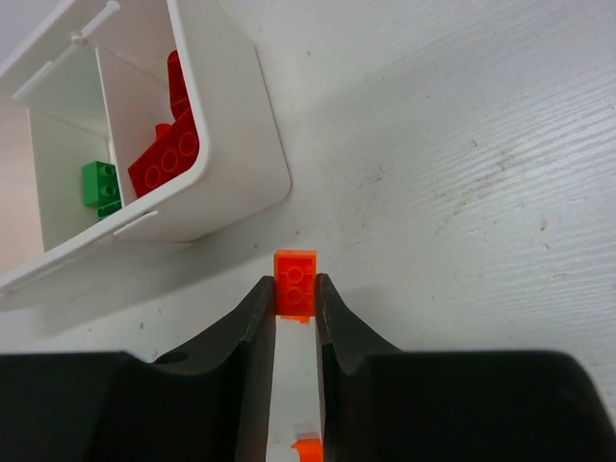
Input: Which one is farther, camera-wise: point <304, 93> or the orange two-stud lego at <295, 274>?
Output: point <304, 93>
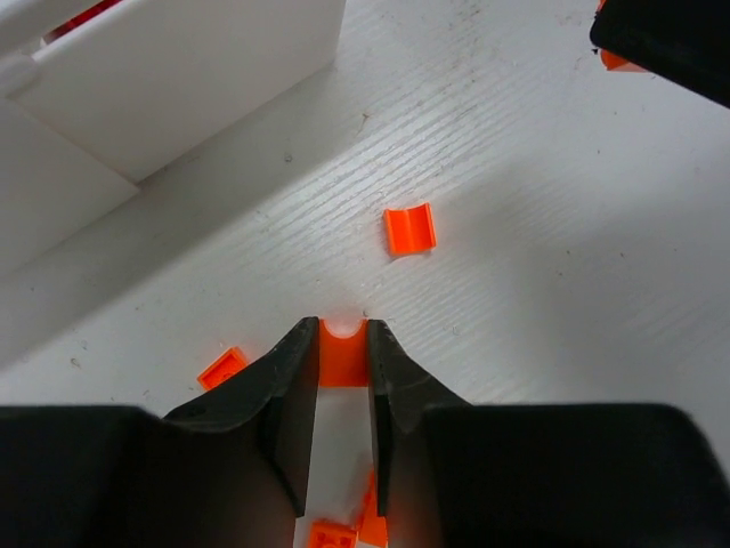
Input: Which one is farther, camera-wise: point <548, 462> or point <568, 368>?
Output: point <568, 368>
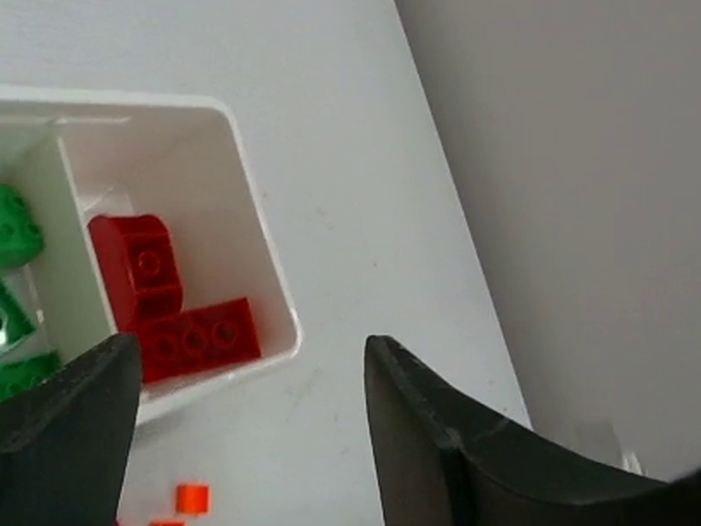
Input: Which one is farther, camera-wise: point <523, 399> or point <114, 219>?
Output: point <523, 399>
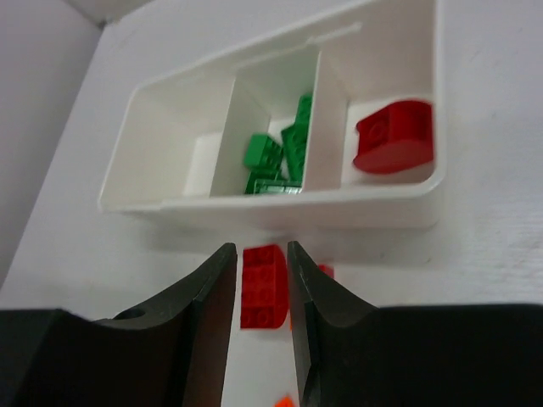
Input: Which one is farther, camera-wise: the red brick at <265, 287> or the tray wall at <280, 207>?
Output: red brick
